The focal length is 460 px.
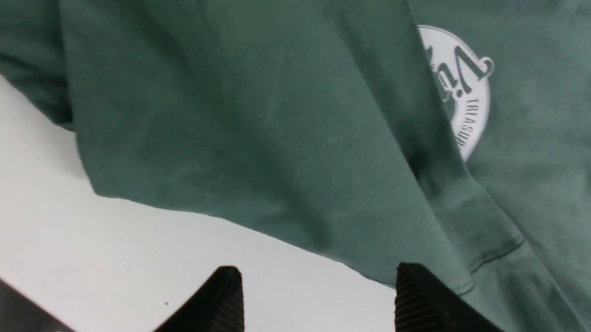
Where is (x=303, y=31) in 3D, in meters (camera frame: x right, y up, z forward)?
(0.003, 0.056, 0.194)

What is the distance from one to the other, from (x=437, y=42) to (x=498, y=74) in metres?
0.036

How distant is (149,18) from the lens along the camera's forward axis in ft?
0.679

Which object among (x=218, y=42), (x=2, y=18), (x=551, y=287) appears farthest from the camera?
(x=551, y=287)

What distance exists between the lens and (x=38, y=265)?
234mm

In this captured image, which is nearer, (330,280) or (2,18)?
(2,18)

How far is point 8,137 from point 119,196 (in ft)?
0.200

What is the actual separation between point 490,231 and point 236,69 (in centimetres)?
15.9

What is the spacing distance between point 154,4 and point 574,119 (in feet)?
0.709

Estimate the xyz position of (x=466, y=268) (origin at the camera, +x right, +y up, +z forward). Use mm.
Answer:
(92, -56, 246)

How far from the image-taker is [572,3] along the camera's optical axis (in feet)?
0.757

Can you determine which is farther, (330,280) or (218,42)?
(330,280)

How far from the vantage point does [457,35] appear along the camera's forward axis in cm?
22.9

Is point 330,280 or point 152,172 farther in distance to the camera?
point 330,280

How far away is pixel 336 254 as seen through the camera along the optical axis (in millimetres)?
214

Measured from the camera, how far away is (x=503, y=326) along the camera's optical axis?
0.243 meters

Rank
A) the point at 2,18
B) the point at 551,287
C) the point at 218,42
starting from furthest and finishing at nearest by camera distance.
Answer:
1. the point at 551,287
2. the point at 2,18
3. the point at 218,42

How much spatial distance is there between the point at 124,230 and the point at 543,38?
0.764ft

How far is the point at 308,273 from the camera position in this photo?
0.250 meters

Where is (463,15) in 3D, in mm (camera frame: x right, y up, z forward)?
(83, 74, 228)

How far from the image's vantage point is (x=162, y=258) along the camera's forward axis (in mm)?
240

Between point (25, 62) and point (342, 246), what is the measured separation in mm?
167

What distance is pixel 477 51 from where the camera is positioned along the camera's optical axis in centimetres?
23.1
